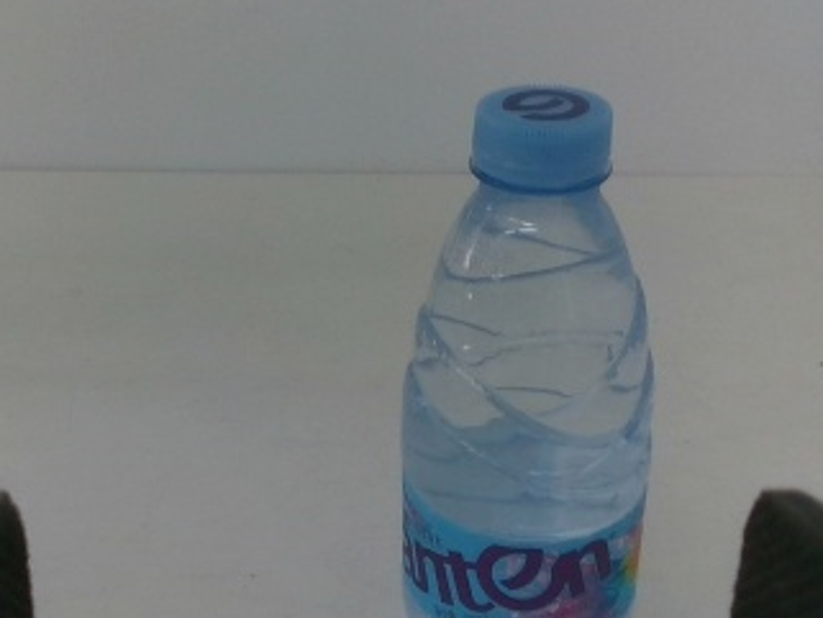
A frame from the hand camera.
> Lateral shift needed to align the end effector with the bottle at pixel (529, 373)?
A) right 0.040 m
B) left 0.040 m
A
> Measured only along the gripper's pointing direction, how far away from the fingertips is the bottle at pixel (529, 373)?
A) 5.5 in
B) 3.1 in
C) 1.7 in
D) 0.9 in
A
